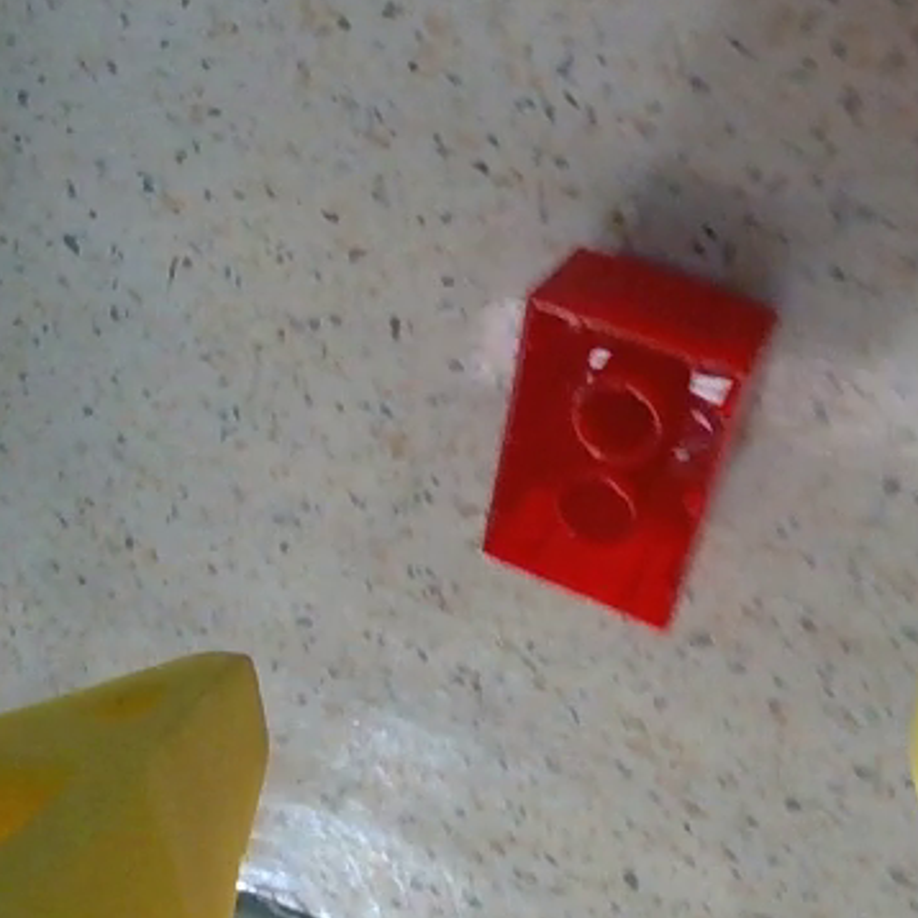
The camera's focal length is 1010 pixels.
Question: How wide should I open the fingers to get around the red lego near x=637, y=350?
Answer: 3.0 cm.

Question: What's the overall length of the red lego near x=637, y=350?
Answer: 5.1 cm.

